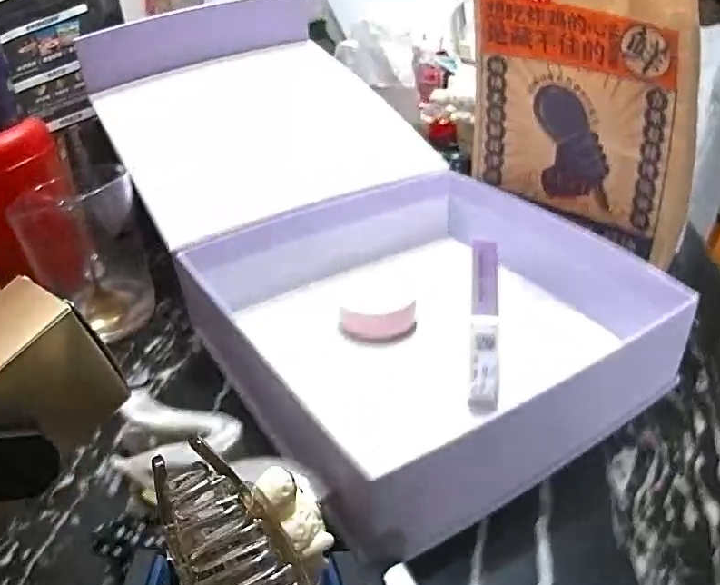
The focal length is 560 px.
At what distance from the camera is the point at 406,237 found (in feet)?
1.41

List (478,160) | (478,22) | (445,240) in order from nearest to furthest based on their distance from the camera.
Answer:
(478,22), (478,160), (445,240)

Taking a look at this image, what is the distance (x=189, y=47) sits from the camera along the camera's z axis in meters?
0.46

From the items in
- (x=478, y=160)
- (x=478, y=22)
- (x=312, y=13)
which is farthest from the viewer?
(x=312, y=13)

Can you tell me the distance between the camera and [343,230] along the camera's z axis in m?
0.40

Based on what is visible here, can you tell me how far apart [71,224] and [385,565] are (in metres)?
0.26

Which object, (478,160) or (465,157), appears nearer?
(478,160)

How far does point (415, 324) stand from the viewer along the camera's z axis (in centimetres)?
34.7

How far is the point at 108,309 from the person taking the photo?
344 millimetres

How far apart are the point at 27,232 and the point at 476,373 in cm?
27.4

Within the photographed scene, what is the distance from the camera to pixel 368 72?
572 millimetres

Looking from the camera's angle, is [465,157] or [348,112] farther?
[465,157]

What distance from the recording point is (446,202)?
17.21 inches

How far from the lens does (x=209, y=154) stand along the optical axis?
15.46 inches

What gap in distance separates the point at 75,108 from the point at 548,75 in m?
0.39

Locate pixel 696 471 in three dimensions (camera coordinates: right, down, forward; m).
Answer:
(0.177, 0.077, 0.239)

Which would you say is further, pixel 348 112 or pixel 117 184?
pixel 348 112

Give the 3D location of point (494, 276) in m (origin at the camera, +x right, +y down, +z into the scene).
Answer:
(0.071, -0.010, 0.293)

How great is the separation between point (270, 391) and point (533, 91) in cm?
27.3

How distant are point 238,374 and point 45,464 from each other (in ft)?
0.58

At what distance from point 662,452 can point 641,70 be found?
224 millimetres

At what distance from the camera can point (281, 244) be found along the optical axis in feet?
1.22

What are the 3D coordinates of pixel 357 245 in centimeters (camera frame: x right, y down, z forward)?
(-0.1, -3.4, 40.7)
